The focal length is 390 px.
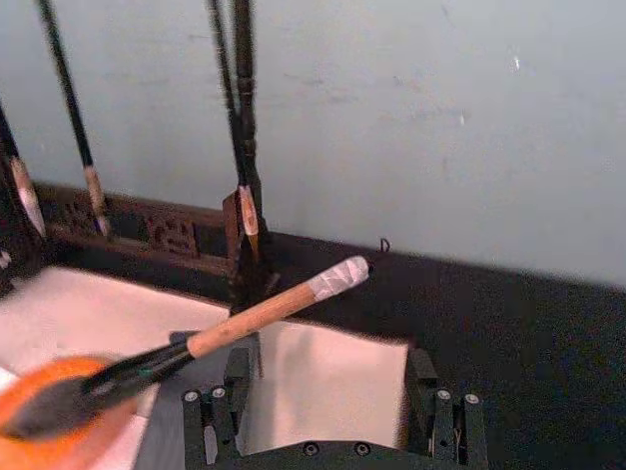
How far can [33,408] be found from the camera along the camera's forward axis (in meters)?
0.229

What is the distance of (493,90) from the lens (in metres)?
0.352

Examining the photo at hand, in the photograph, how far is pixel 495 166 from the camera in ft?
1.257

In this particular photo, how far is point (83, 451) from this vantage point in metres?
0.235

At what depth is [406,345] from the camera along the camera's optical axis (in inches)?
12.75

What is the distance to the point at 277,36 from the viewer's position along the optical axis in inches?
15.04

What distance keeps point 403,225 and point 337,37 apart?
20.5cm

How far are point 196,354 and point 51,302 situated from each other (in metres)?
0.233

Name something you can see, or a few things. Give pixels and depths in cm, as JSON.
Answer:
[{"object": "brush", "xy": [262, 311], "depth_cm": 22.1}]

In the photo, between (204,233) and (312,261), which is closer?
(204,233)

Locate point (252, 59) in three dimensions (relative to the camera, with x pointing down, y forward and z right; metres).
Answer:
(-0.109, 0.243, -0.038)

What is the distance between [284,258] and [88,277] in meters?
0.204

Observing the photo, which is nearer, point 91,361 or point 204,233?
point 91,361

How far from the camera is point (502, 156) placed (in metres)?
0.376

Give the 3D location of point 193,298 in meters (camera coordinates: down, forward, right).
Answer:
(0.061, 0.375, -0.115)

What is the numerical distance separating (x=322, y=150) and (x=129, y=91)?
0.245m

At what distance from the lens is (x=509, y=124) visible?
1.185ft

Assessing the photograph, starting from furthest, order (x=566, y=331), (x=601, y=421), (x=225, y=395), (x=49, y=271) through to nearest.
(x=49, y=271) → (x=566, y=331) → (x=601, y=421) → (x=225, y=395)
